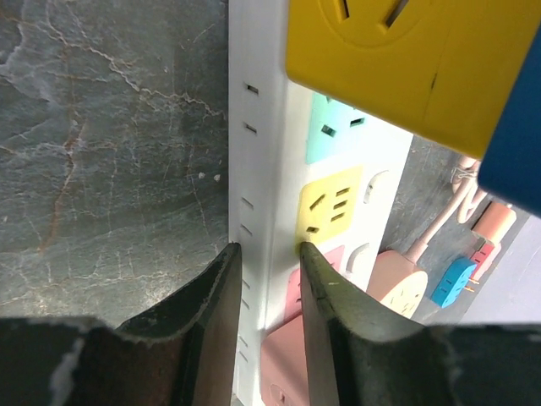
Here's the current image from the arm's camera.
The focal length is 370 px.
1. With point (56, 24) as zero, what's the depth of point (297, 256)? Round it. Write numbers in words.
Six centimetres
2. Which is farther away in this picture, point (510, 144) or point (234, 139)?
Point (234, 139)
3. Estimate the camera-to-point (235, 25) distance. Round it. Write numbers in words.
Eleven centimetres
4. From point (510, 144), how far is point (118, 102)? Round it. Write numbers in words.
Ten centimetres
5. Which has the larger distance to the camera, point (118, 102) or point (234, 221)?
Point (234, 221)
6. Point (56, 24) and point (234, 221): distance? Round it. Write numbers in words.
Eight centimetres
